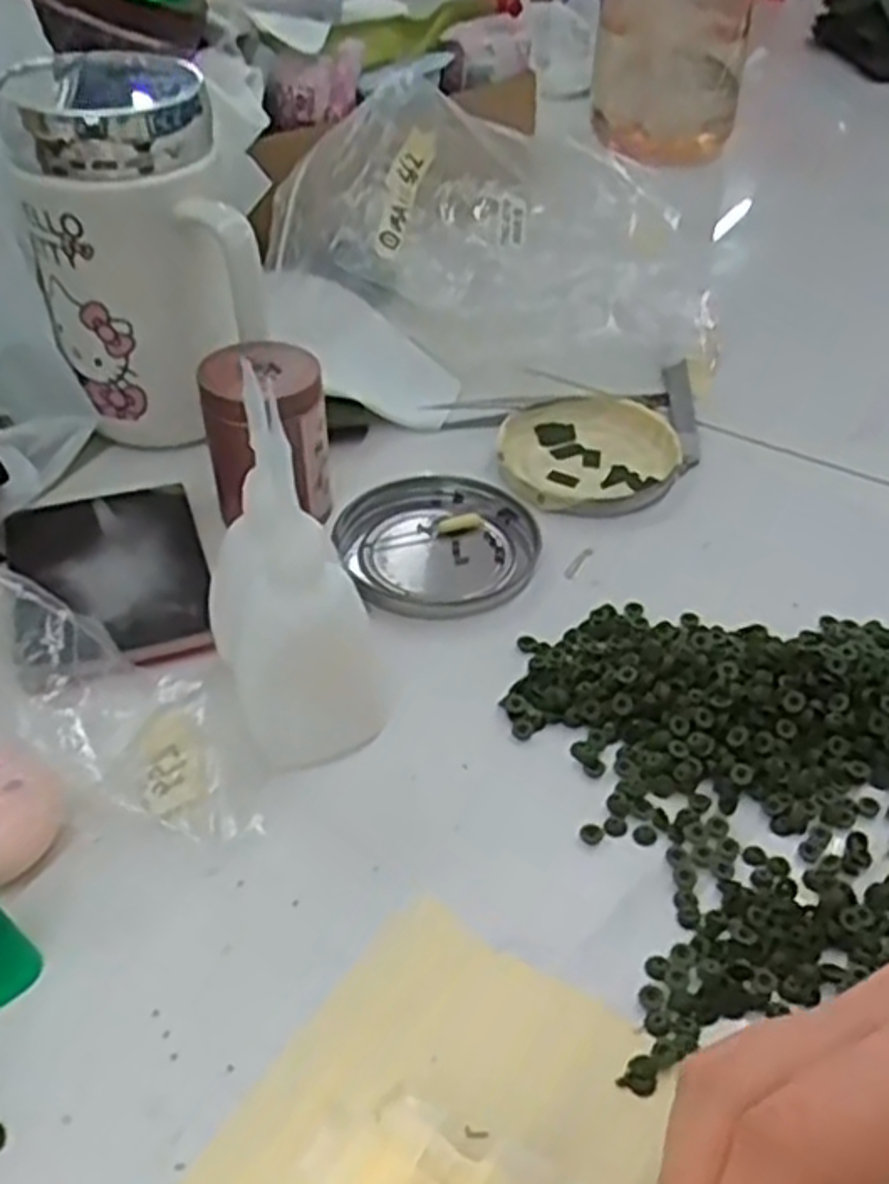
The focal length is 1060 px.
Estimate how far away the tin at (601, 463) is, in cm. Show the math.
Edge pixels: (496, 456), (684, 456)
Real size ≈ 8.3 cm
Size in pixels = 684 − 496 = 188 px
Depth = focal length × real size / size in pixels = 1060 × 8.3 / 188 = 46.8 cm
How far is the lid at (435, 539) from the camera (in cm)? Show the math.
Edge pixels: (332, 541), (541, 541)
Real size ≈ 8.3 cm
Size in pixels = 541 − 332 = 209 px
Depth = focal length × real size / size in pixels = 1060 × 8.3 / 209 = 42.1 cm
